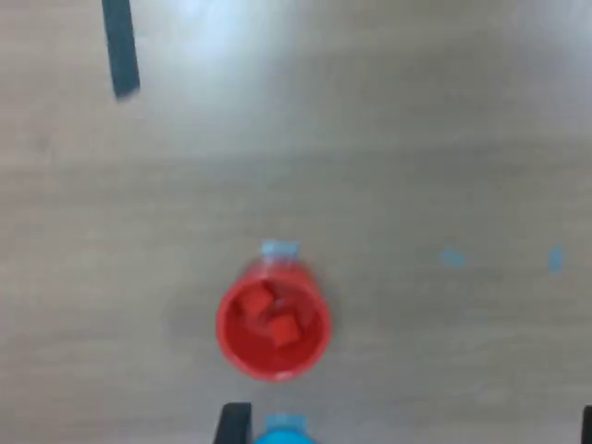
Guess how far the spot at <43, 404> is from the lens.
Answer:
Around 565 millimeters.
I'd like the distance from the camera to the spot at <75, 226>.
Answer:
Around 519 millimeters.
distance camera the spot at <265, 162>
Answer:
Around 503 millimeters.
